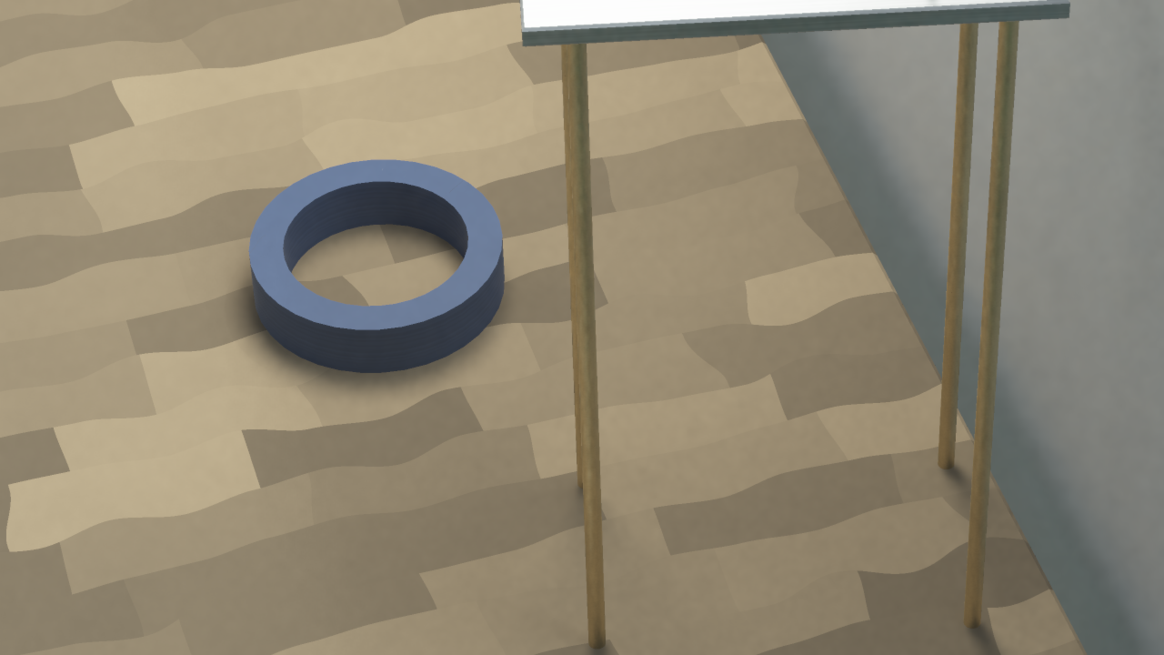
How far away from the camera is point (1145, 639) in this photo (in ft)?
4.898

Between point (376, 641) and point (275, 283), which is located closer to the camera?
point (376, 641)

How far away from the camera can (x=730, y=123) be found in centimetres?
171.0

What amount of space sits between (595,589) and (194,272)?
273 mm

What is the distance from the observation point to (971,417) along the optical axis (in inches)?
65.09

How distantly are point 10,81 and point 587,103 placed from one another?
50.3 centimetres

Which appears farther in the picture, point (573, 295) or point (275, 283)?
point (275, 283)

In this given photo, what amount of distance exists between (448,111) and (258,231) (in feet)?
0.423

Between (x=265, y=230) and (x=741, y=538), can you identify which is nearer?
(x=741, y=538)

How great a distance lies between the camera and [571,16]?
127.9 cm

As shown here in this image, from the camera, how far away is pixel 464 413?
1584 millimetres

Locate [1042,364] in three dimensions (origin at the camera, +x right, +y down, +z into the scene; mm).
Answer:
(179, 14, 1543)

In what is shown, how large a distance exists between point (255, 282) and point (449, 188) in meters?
0.093

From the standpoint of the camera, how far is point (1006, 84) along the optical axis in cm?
131.0

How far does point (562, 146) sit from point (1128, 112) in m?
0.374

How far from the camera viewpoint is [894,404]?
1582mm

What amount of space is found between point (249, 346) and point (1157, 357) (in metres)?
0.397

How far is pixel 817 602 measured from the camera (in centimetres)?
150.5

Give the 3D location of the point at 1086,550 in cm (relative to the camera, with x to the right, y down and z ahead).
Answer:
(19.6, 8.7, 154.0)

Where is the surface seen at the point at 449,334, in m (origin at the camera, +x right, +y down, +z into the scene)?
(-0.053, 0.003, 1.602)

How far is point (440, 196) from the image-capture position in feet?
5.393
